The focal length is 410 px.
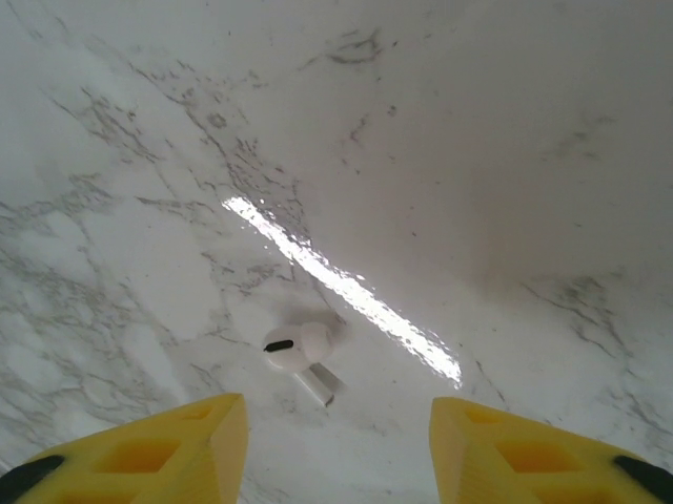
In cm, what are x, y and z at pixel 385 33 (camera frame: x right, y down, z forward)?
(1.1, -5.3, 9.8)

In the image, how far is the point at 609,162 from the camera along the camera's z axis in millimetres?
95

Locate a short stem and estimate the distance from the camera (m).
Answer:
[314,385], 0.138 m

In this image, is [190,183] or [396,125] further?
[190,183]

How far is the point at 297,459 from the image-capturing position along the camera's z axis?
6.29 inches

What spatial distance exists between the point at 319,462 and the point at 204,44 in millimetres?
148

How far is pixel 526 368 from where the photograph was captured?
12.0 cm

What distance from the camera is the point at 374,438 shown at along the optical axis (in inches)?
5.72

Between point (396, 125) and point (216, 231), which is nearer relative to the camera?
point (396, 125)

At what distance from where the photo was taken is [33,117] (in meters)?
0.136

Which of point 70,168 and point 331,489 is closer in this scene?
point 70,168

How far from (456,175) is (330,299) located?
5.3 centimetres

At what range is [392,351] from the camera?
13.0cm

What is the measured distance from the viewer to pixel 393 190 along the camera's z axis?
0.112 m

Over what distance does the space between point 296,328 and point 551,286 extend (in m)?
0.075

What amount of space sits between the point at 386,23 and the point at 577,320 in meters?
0.092

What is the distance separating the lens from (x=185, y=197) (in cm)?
13.1

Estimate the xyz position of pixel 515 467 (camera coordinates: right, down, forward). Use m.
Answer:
(0.031, 0.038, 0.071)
